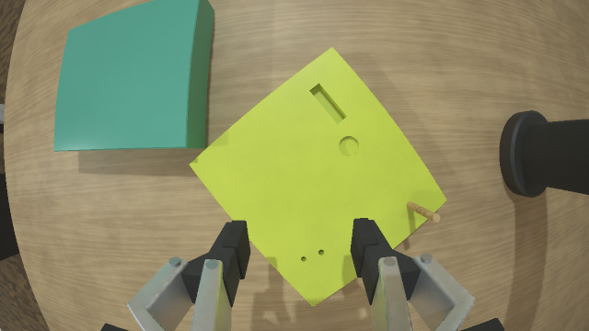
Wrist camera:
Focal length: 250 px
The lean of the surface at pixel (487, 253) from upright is 90°.
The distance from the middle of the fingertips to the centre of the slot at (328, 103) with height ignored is 0.077 metres.
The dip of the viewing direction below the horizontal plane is 87°.
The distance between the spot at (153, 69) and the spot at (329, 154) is 0.146 metres.
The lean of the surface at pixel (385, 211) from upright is 90°.
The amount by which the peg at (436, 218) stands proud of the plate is 0.042 metres.
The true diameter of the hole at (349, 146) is 0.015 metres.
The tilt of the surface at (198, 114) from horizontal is 90°.
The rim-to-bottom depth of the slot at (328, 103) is 0.007 metres.
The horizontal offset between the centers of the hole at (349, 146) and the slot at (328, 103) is 0.034 metres.
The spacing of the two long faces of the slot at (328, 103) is 0.009 metres.
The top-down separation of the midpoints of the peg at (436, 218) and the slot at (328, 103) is 0.098 metres.
